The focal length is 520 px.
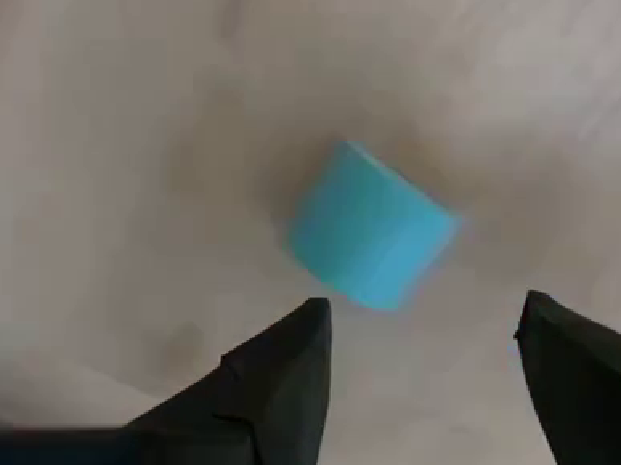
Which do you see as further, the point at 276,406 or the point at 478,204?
the point at 478,204

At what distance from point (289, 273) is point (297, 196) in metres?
0.022

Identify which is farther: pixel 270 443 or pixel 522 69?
pixel 522 69

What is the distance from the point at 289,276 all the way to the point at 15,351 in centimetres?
8.2

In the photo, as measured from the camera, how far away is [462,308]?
142 mm

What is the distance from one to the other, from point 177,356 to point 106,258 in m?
0.034

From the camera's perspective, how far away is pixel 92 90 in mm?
137

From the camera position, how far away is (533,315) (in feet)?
0.313

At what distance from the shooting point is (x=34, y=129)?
0.141 metres

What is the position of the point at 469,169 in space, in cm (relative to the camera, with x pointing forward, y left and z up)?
(13.1, -4.1, 1.6)

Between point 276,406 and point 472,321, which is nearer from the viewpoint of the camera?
point 276,406

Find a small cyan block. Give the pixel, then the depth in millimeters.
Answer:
(369, 250), 120 millimeters

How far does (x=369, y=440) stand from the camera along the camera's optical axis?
156 millimetres

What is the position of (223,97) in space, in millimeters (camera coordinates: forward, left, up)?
(134, 21, 34)

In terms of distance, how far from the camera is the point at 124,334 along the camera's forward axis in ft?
0.506

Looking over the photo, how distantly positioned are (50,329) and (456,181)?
120 mm

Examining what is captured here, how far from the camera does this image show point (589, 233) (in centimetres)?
13.2

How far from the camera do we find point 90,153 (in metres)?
0.141
